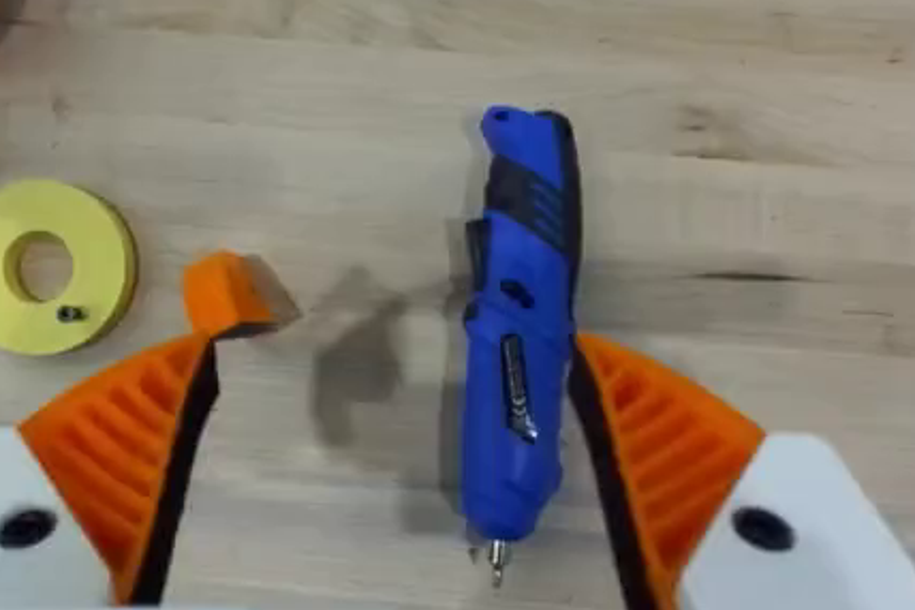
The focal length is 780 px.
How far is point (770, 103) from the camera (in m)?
0.398
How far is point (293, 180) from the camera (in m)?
0.406
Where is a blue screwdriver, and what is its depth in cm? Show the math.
Pixel: (526, 230)
Edge pixels: (516, 540), (526, 113)
Size in pixels = sqrt((526 - 516)^2 + (540 - 113)^2) = 427 px
Physical size: about 20.1 cm
Depth = focal length * physical size / size in pixels = 780 * 20.1 / 427 = 36.7 cm
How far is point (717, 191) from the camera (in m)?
0.398
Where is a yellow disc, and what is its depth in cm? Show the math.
Pixel: (33, 208)
Edge pixels: (44, 180), (44, 354)
Size in pixels = 354 - 180 = 174 px
Physical size: about 8.7 cm
Depth = focal length * physical size / size in pixels = 780 * 8.7 / 174 = 39.0 cm
